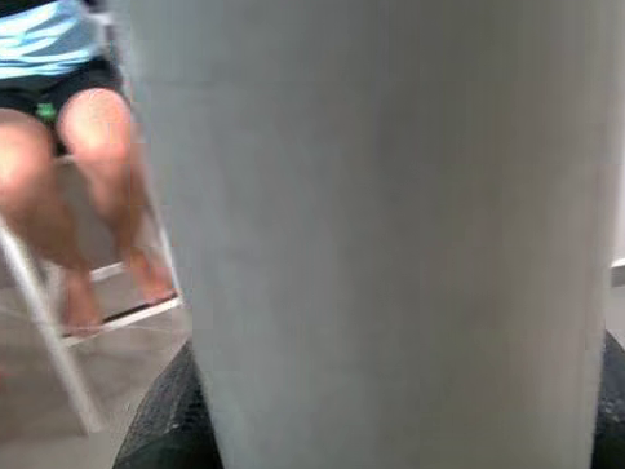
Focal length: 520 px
**Question:** If I'm looking through this camera, how far away is the point at <189, 467> (millimetres)? Leave out the unit.
**Answer:** 67

**Question:** Taking depth into account, what's the distance between the point at <382, 358> and the point at <310, 93> (millimetres)? Leave out the unit.
**Answer:** 33

**Question:** Along the viewing direction, how far away is the point at <382, 358> (millimetres)? Leave out the unit.
**Answer:** 65

**Question:** the depth at the point at <310, 93> (millimetres)? Leave out the unit.
**Answer:** 58

